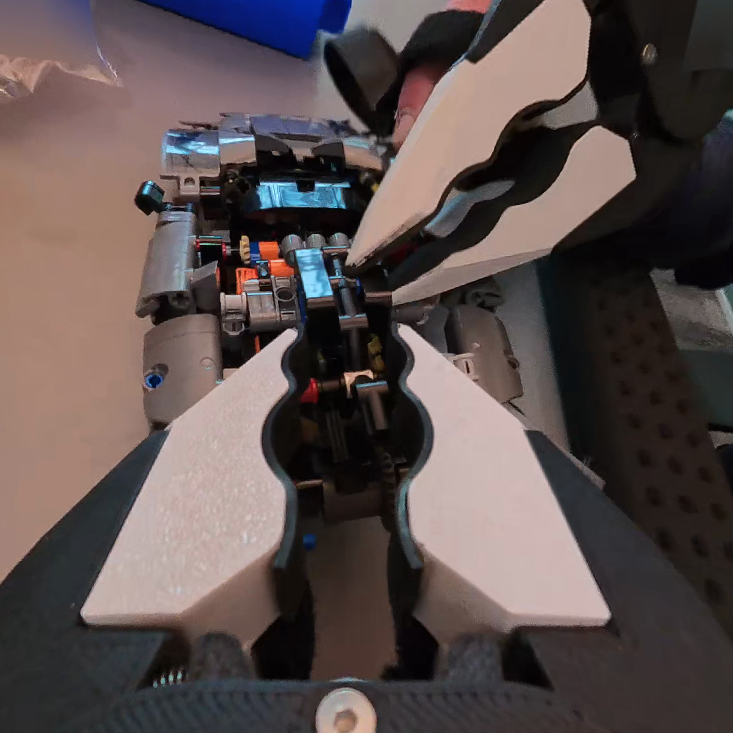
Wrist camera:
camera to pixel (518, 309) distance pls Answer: 32.8 centimeters
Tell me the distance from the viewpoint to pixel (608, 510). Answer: 7.8 centimeters
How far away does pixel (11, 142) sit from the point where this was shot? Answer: 24.4 centimeters
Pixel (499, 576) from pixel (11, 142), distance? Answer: 30.0 centimeters
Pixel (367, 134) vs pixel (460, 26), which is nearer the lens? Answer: pixel (460, 26)
